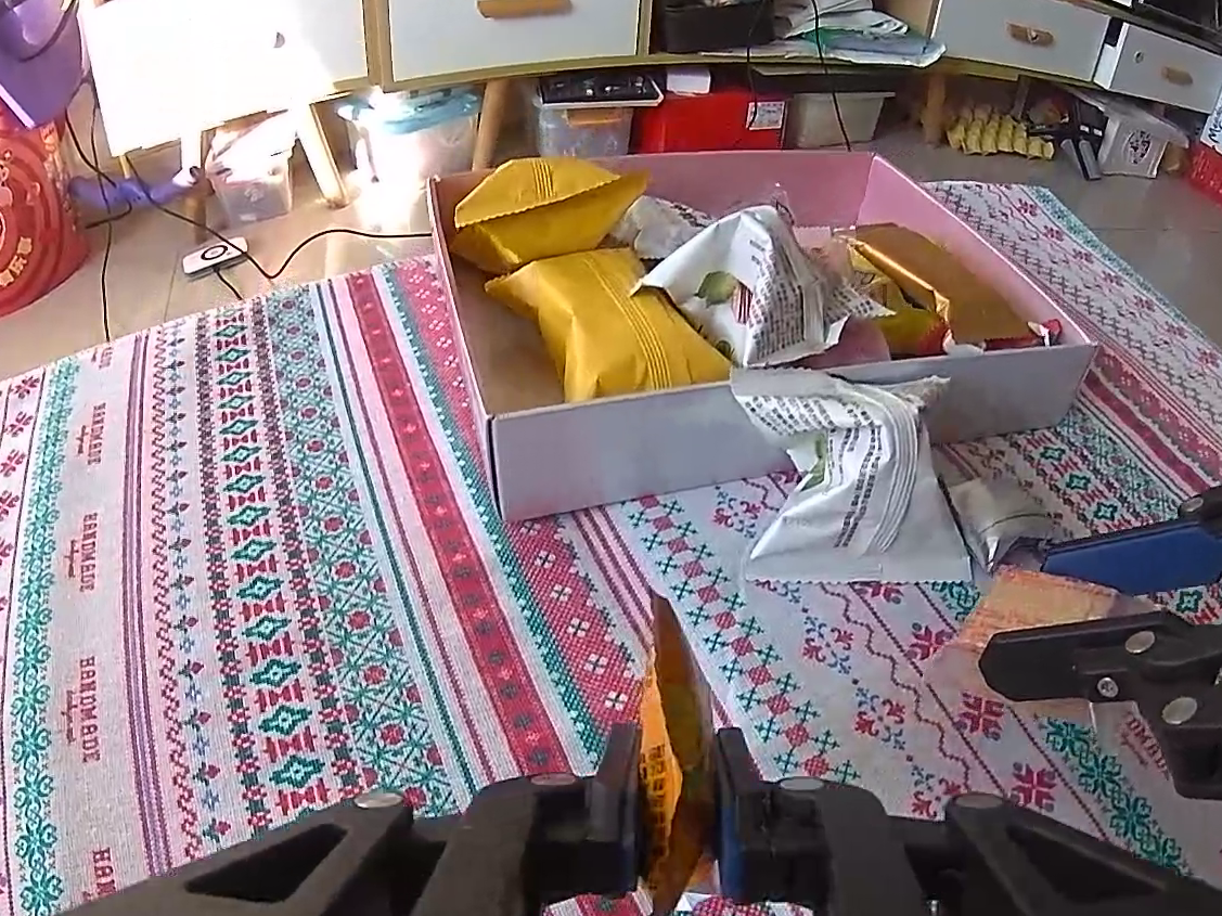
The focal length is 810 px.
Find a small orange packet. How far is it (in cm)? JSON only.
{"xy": [677, 739], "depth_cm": 11.9}
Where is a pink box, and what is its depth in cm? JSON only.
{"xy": [556, 456], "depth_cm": 25.6}
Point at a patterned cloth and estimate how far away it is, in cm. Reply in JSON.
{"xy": [177, 588], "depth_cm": 24.4}
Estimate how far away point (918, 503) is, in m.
0.245
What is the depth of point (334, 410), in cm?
30.8
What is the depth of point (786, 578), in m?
0.265
